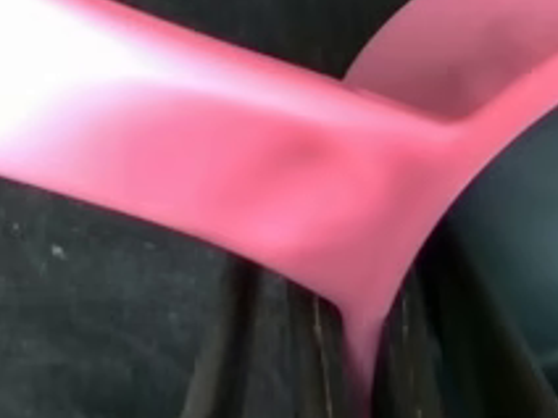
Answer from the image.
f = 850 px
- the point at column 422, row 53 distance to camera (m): 0.088
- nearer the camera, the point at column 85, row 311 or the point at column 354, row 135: point at column 354, row 135
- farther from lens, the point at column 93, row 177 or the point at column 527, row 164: point at column 527, row 164
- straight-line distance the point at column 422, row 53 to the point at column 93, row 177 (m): 0.040
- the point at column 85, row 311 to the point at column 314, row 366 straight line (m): 0.078
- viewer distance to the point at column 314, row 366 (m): 0.070
